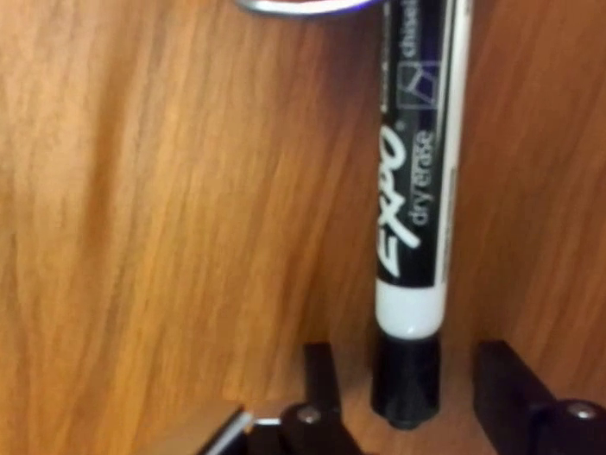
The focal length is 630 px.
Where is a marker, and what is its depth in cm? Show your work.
Pixel: (415, 198)
Edge pixels: (378, 212), (453, 215)
Apparent size = √((453 − 378)² + (215 − 212)²) = 75 px
Physical size ≈ 1.6 cm
Distance = focal length × physical size ÷ apparent size = 630 × 1.6 ÷ 75 = 13.4 cm
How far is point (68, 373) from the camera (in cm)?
17.1
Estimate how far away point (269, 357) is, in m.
0.167
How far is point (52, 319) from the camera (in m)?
0.165
